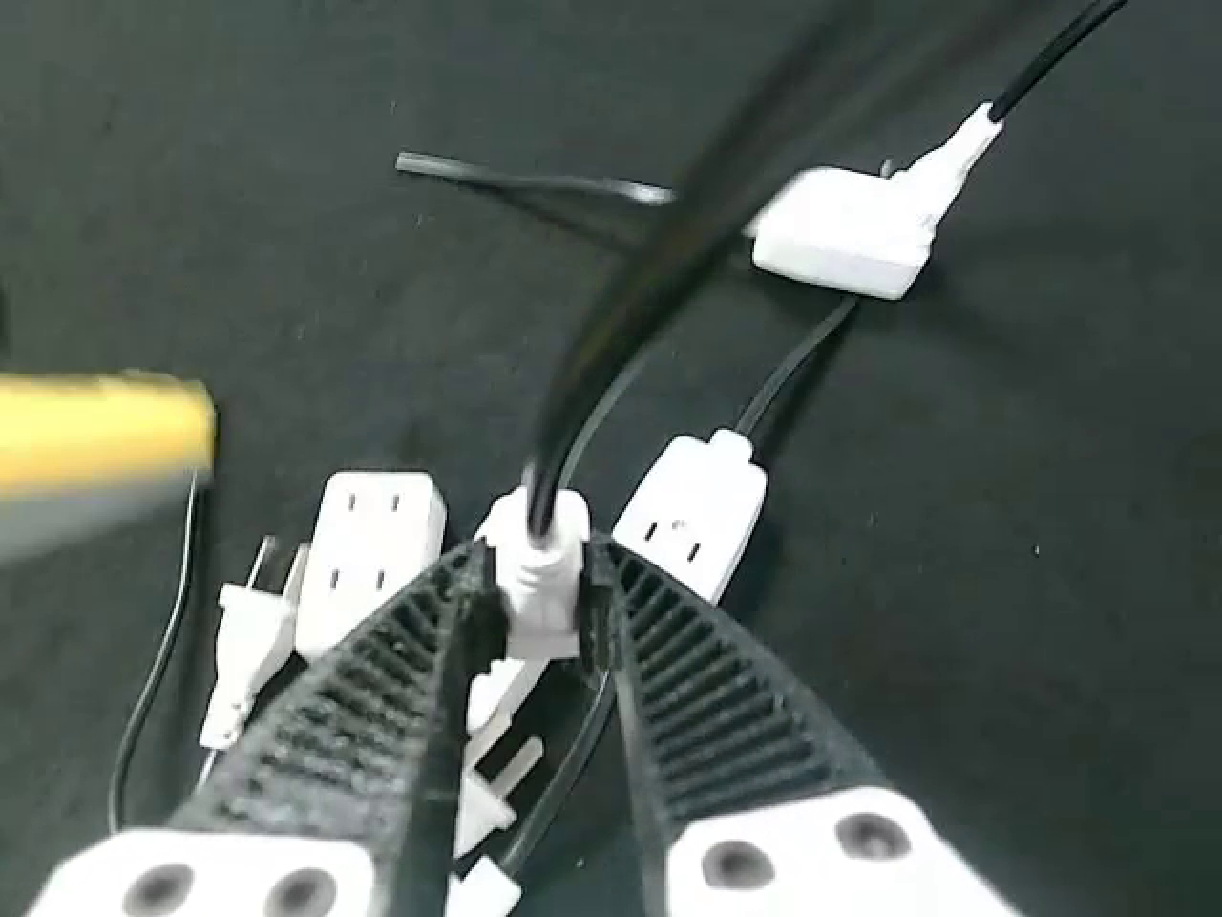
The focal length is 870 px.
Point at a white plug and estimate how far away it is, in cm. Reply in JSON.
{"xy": [690, 516], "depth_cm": 21.6}
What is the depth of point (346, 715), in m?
0.093
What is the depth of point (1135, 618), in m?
0.213
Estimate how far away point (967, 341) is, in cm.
25.8
